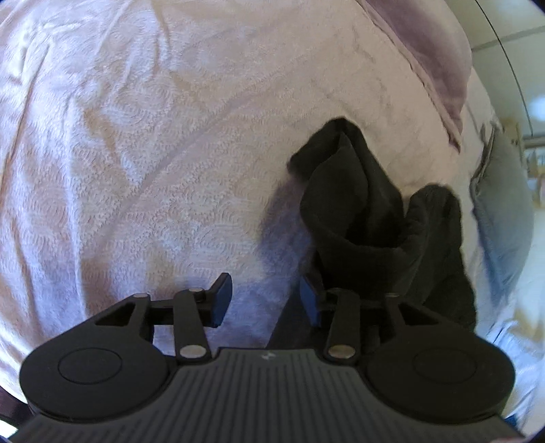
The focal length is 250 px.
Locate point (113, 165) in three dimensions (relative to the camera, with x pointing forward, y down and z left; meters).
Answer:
(0.143, -0.040, 0.106)

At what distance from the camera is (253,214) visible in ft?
0.65

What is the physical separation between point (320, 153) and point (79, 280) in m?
0.21

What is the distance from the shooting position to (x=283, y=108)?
0.709 ft

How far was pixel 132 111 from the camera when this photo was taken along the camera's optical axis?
0.487ft

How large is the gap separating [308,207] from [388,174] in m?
0.17

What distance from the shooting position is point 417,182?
327mm

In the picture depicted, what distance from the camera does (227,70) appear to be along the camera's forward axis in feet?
0.61

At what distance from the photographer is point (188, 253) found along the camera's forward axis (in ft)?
0.56

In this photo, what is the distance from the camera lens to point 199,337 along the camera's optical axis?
0.07m

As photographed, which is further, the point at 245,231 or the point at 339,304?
the point at 245,231

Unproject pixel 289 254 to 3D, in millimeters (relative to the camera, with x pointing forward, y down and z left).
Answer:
(212, 23, -13)

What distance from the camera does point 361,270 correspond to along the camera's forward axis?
0.16 metres

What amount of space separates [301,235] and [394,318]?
0.475ft

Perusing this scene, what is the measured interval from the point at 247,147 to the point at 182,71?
0.08 m

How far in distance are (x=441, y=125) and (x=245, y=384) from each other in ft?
1.63

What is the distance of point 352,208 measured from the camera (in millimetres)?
189

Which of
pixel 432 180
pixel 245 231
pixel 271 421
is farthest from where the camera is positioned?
pixel 432 180

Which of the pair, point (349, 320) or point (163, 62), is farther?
point (163, 62)

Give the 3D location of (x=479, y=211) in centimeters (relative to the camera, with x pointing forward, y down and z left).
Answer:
(45.4, -3.3, -47.6)

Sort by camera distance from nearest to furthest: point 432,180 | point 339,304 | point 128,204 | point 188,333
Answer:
point 188,333, point 339,304, point 128,204, point 432,180

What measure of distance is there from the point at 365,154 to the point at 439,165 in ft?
0.83

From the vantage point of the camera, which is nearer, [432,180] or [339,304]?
[339,304]
